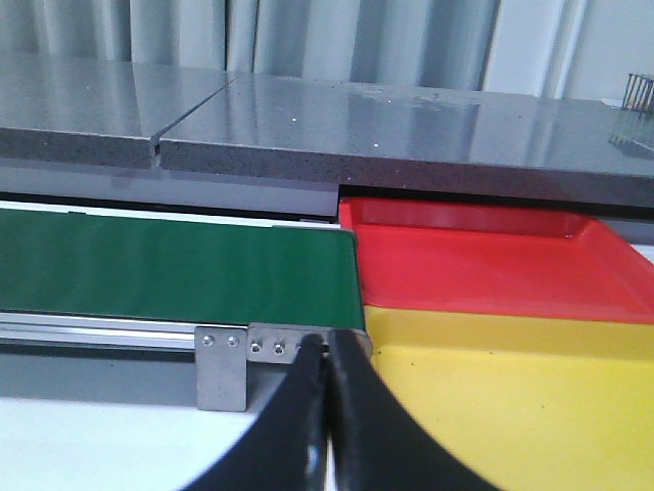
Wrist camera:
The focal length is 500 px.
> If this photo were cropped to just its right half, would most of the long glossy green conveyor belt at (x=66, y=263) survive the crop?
No
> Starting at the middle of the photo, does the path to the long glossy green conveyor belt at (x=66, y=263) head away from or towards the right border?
Away from
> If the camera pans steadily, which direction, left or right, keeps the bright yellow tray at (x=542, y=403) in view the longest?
Right
